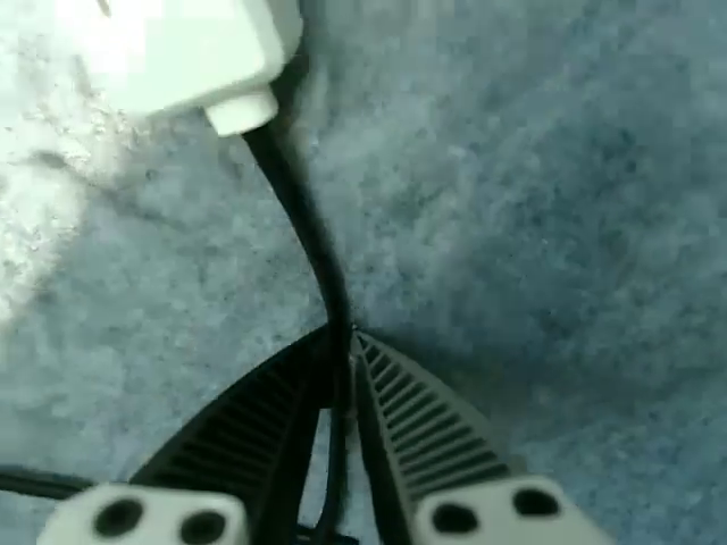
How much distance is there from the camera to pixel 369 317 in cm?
11.6

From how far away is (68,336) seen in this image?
0.376 ft

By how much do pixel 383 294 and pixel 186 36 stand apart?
62 mm

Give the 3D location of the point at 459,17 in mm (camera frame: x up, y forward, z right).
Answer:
(42, 84, 16)

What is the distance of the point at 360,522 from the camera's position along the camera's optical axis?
0.163 m

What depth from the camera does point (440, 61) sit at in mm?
87

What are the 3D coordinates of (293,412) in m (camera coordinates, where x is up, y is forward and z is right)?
(-0.027, 0.101, -0.014)

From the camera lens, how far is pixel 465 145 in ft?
0.312

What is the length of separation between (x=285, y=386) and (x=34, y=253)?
0.186ft

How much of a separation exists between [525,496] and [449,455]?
14 millimetres

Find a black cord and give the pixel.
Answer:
[298, 216]

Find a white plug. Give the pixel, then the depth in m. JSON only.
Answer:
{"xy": [182, 51], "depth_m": 0.080}

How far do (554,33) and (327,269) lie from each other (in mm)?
60

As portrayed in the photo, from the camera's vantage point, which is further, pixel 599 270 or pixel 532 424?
pixel 532 424

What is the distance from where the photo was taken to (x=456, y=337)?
12.1 cm

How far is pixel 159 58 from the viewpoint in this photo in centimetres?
8.1

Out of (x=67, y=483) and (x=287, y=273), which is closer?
(x=287, y=273)

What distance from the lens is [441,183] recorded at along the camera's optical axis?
0.099 m
